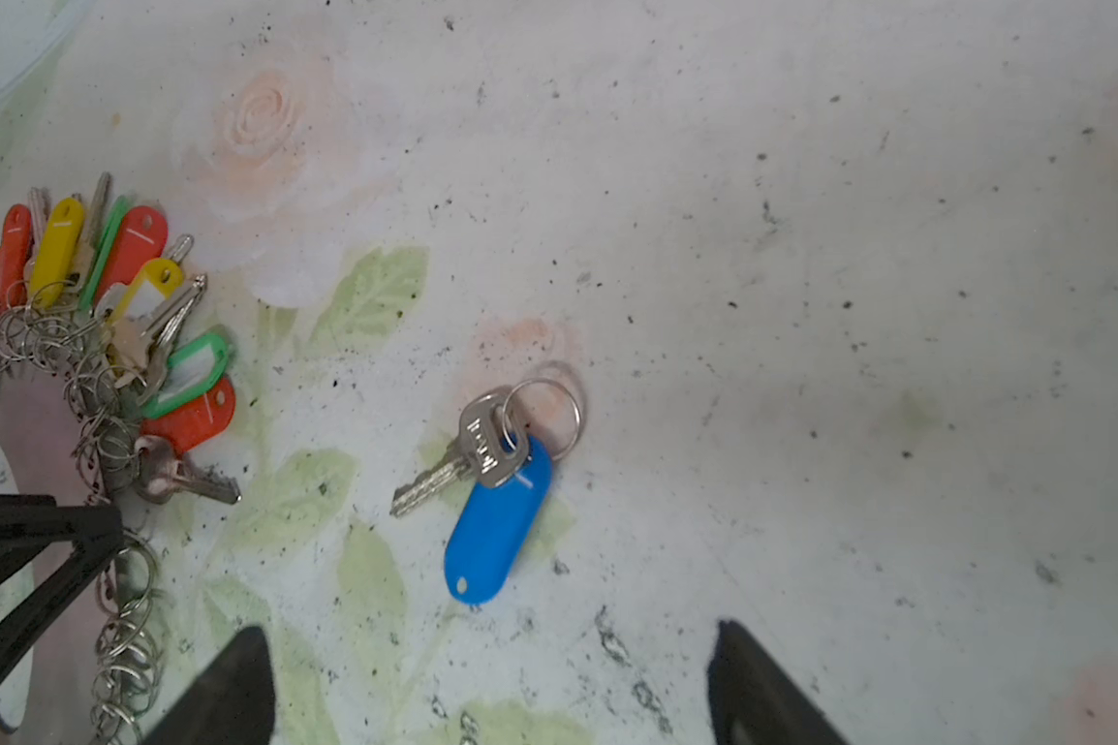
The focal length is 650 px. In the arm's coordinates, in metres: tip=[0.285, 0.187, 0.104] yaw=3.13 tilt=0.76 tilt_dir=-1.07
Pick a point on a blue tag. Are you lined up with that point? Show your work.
Blue tag: at (499, 520)
Going straight down, the gripper lands at: (629, 545)
Error right in the picture: about -0.036 m
Error up in the picture: about 0.005 m
Picture right, in the arm's axes = (cos(yaw), sin(yaw)) = (cos(3.13), sin(3.13)) = (-1.000, 0.012)
Picture up, in the arm's axes = (-sin(yaw), cos(yaw)) = (-0.012, -1.000)
Move = error right * picture right + error up * picture up = -0.036 * (-1.000, 0.012) + 0.005 * (-0.012, -1.000) = (0.036, -0.005) m
Target = tip + move = (0.285, 0.187) + (0.036, -0.005) = (0.321, 0.182) m
Distance to move = sqrt(0.036^2 + (-0.005)^2) = 0.036 m
Lined up (within 0.02 m)? 0.036 >= 0.02, so no
